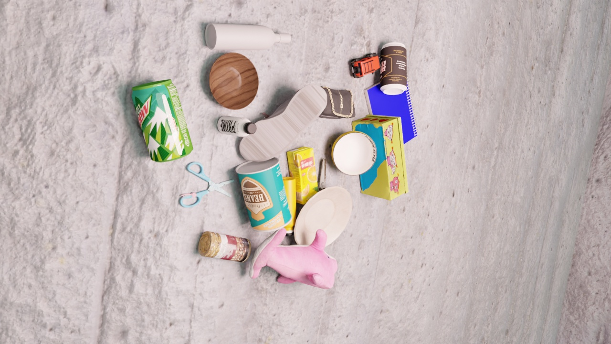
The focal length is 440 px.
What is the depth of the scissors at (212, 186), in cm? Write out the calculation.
Opposite edges: (179, 195), (230, 195)
Actual size parallel to the image plane ≈ 11.1 cm
Size in the image = 230 - 179 = 51 px
Depth = focal length * actual size / size in the image = 440 * 11.1 / 51 = 95.8 cm
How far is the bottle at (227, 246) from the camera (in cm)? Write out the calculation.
Opposite edges: (198, 242), (250, 251)
Actual size parallel to the image plane ≈ 11.9 cm
Size in the image = sqrt((250 - 198)^2 + (251 - 242)^2) = 53 px
Depth = focal length * actual size / size in the image = 440 * 11.9 / 53 = 98.8 cm
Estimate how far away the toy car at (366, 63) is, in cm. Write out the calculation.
Opposite edges: (350, 70), (379, 60)
Actual size parallel to the image plane ≈ 8.3 cm
Size in the image = sqrt((379 - 350)^2 + (70 - 60)^2) = 31 px
Depth = focal length * actual size / size in the image = 440 * 8.3 / 31 = 117.8 cm
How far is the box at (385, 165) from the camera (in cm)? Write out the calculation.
Opposite edges: (376, 115), (387, 200)
Actual size parallel to the image plane ≈ 23.7 cm
Size in the image = sqrt((387 - 376)^2 + (200 - 115)^2) = 86 px
Depth = focal length * actual size / size in the image = 440 * 23.7 / 86 = 121.3 cm
